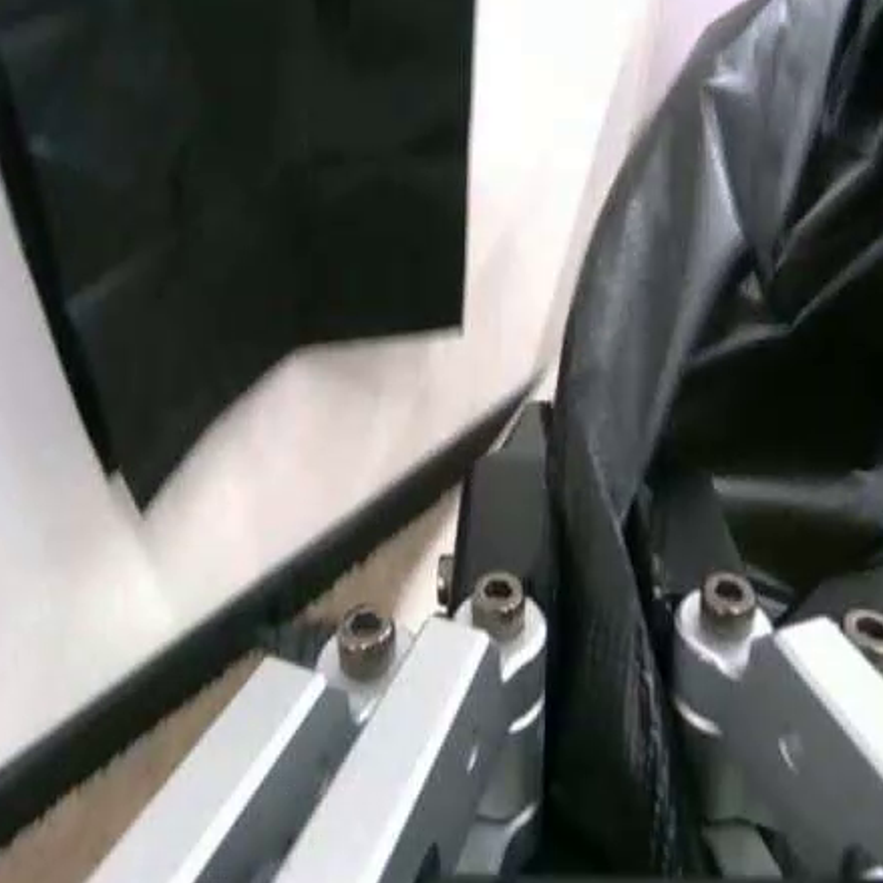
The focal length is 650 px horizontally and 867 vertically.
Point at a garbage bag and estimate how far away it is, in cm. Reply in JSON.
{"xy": [232, 137], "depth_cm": 39.0}
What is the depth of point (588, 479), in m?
0.104
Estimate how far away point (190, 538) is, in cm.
50.1
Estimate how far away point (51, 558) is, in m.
0.426
